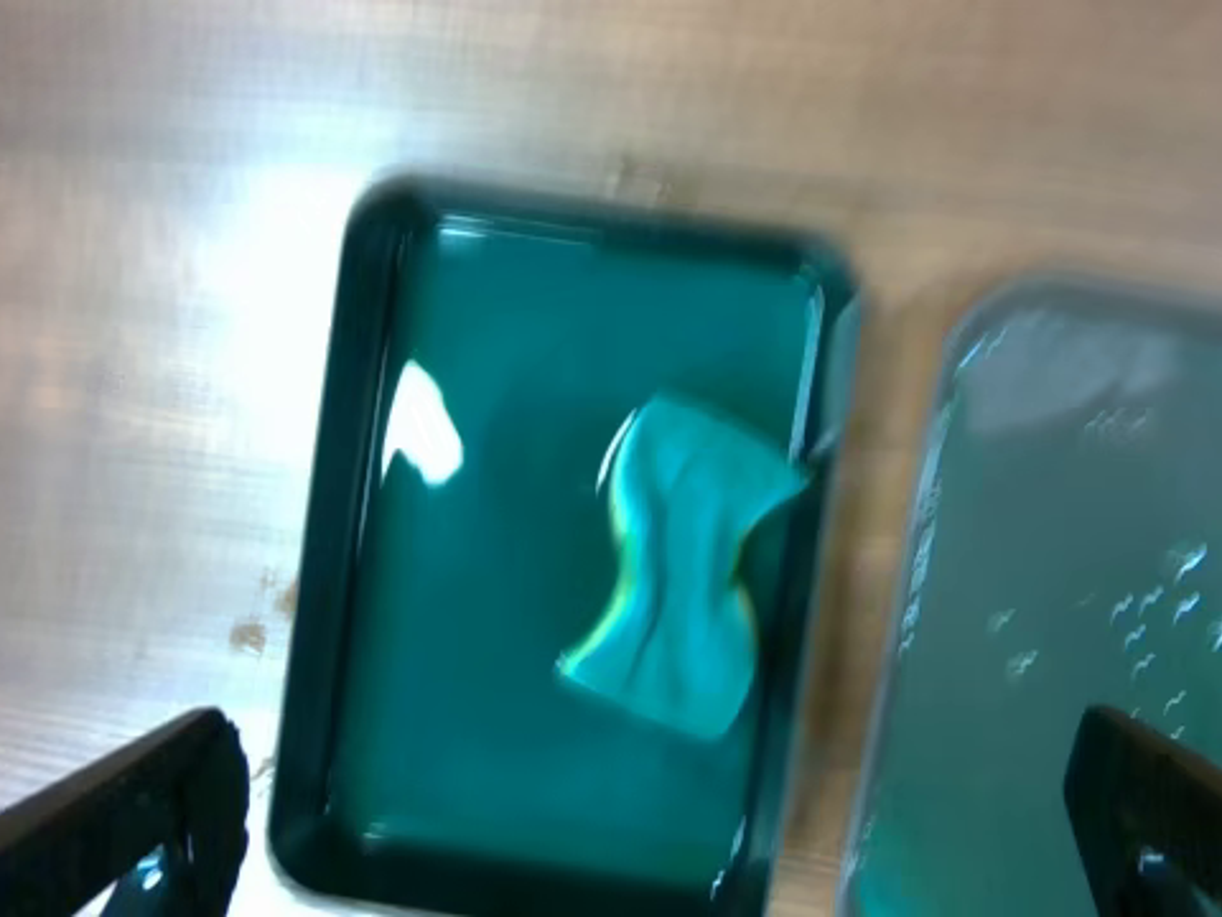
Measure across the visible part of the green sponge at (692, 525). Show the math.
Real size ≈ 11.5 cm
Opposite edges: (643, 717), (720, 416)
Apparent size = √((720 − 643)² + (717 − 416)²) = 311 px
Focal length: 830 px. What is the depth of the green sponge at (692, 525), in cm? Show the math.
Distance from the camera = focal length × real size / apparent size = 830 × 11.5 / 311 = 30.7 cm
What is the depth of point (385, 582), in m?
0.337
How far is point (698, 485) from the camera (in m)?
0.304
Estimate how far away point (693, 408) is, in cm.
33.3
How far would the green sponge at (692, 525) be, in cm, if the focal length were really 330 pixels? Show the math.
Distance from the camera = focal length × real size / apparent size = 330 × 11.5 / 311 = 12.2 cm
